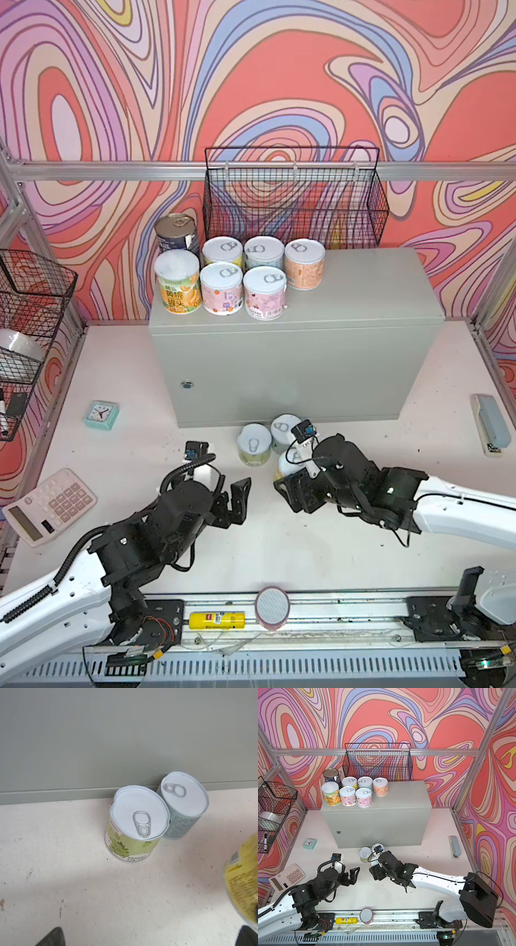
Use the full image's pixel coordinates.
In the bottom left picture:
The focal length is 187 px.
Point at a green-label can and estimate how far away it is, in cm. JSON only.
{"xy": [135, 830], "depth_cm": 21.0}
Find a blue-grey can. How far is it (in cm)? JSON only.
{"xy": [183, 804], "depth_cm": 25.3}
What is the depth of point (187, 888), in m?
0.26
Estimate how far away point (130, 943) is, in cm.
20.9
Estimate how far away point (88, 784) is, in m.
0.26
